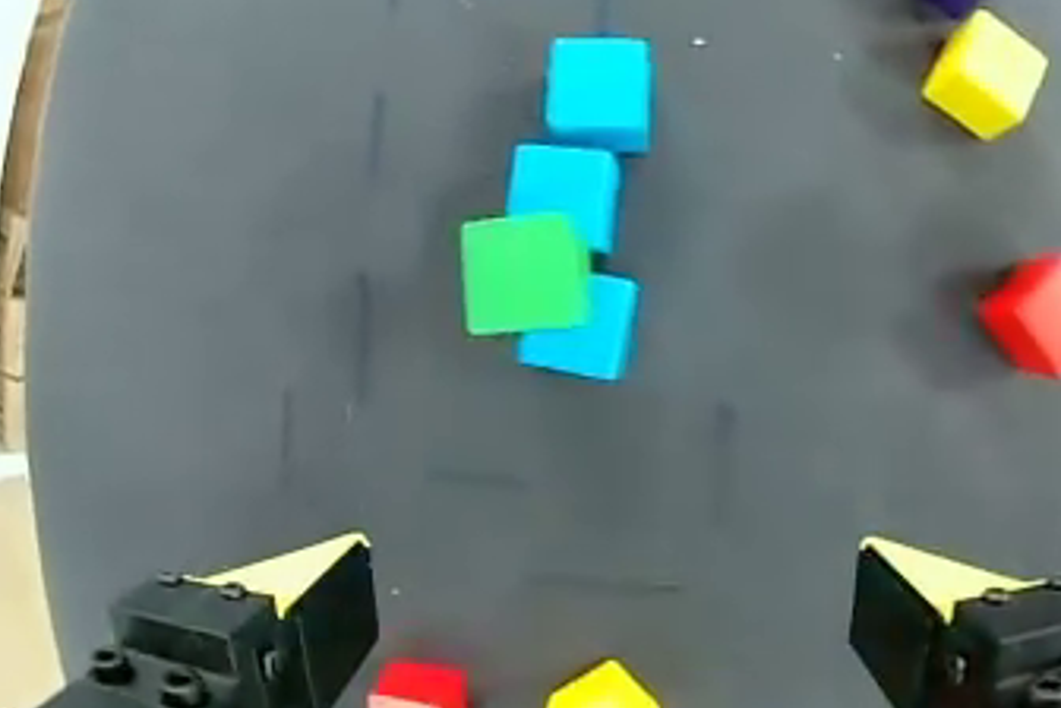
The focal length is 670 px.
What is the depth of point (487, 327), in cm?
16.7
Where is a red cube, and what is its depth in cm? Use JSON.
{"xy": [1046, 314], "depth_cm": 18.4}
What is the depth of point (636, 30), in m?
0.23
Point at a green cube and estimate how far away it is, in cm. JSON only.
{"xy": [522, 260], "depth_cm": 16.7}
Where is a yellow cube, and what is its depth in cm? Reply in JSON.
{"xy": [983, 83], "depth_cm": 18.6}
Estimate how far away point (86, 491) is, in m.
0.24
